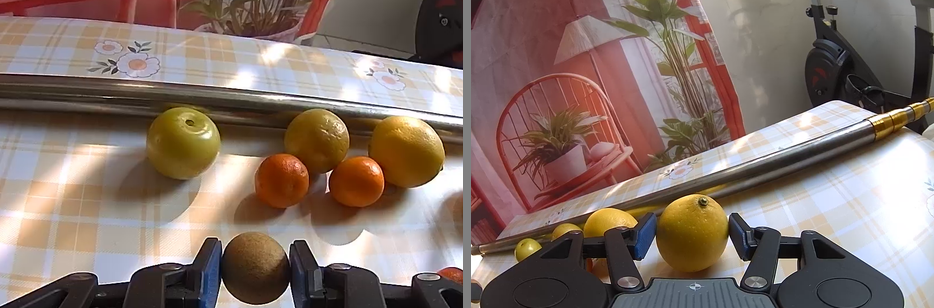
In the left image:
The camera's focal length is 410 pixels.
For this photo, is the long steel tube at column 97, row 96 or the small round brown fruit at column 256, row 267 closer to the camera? small round brown fruit
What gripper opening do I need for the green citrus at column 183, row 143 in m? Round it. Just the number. 0.05
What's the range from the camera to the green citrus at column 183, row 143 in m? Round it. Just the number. 0.24
